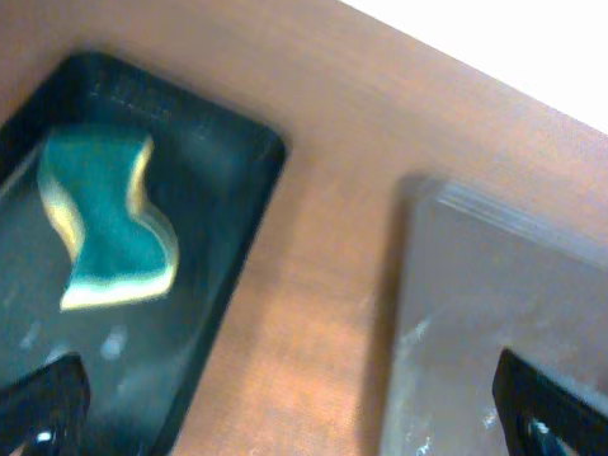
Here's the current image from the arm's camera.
**Question:** 10 centimeters — is the black tray located at (230, 253) closer than that to the camera?
**Answer:** No

**Question:** Depth of the spot at pixel (240, 267) from the viewer (centimeters)? A rough figure will do. Leave out the unit.
**Answer:** 32

**Question:** Estimate depth: the spot at pixel (580, 412). (Unit: centimeters) A rough figure will do. Leave out the unit.
**Answer:** 7

**Question:** Farther one, the spot at pixel (123, 344) or the spot at pixel (452, 37)?
**Answer:** spot at pixel (452, 37)

